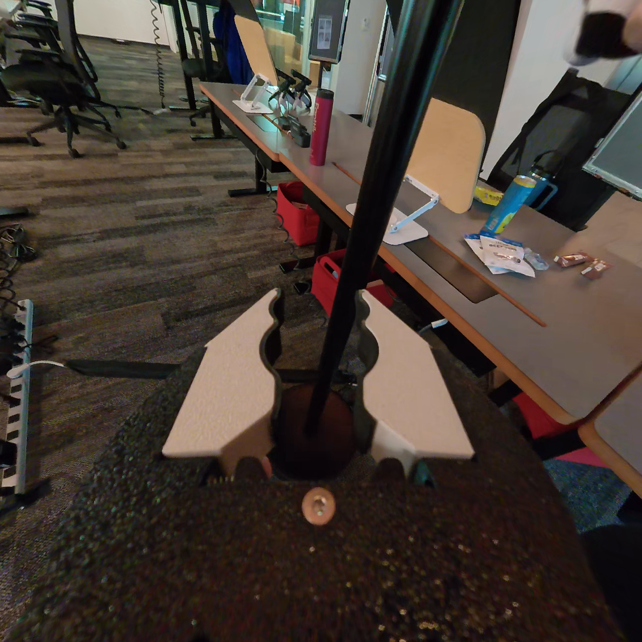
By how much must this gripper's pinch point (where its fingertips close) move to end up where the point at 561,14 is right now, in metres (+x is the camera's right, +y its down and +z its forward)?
(2.095, -2.658, 2.193)

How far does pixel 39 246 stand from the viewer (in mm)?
1541

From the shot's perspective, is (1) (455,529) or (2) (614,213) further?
(2) (614,213)

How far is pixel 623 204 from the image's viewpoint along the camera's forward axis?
10.518 feet

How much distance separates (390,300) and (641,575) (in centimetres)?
131.1

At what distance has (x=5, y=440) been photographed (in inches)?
33.61

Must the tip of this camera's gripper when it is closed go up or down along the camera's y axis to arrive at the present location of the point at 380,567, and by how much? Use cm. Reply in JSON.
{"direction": "down", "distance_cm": 5.4}

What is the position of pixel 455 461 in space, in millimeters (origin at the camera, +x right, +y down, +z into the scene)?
(31, 32, 62)

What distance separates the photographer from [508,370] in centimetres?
52.6

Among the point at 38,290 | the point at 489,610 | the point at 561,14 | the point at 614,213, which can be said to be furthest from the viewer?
the point at 614,213

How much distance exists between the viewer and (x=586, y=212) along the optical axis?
3.709 feet

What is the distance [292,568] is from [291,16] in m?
6.28

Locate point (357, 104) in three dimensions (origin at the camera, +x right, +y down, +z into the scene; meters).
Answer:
(0.594, -3.483, 4.327)

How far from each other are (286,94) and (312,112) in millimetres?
175

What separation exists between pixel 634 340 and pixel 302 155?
1.15 meters

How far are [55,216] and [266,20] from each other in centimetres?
461.6

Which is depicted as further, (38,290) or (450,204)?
(38,290)

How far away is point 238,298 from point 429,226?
1.06 metres

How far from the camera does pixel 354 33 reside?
145.49 inches

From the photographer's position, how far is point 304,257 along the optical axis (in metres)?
1.85

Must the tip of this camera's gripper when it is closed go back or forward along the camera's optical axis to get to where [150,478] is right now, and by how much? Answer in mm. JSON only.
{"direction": "back", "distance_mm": 95}

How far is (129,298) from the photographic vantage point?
1.40 metres

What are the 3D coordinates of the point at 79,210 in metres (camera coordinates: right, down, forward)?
(-1.630, -0.746, 1.818)

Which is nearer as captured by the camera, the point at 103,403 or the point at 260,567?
the point at 260,567

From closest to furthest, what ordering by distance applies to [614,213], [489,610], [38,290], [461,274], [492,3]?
[489,610] → [492,3] → [461,274] → [38,290] → [614,213]

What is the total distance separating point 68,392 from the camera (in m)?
1.06

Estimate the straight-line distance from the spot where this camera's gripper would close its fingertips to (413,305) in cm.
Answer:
63.5
